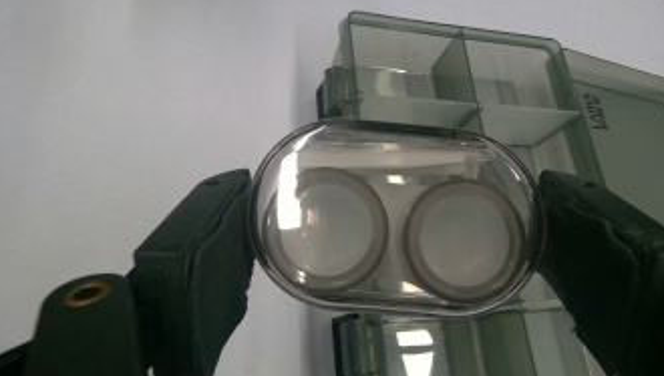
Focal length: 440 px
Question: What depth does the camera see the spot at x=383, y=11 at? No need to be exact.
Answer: Maybe 0.28 m.

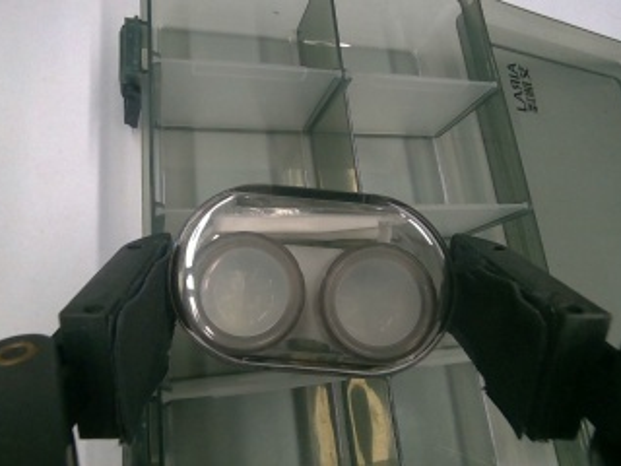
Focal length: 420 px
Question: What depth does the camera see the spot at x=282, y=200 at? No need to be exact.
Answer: Maybe 0.08 m.

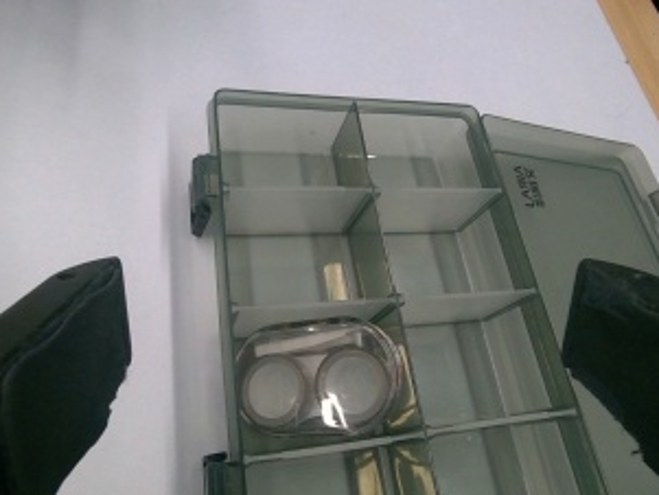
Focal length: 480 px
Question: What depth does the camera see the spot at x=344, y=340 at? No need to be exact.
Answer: Maybe 0.17 m.

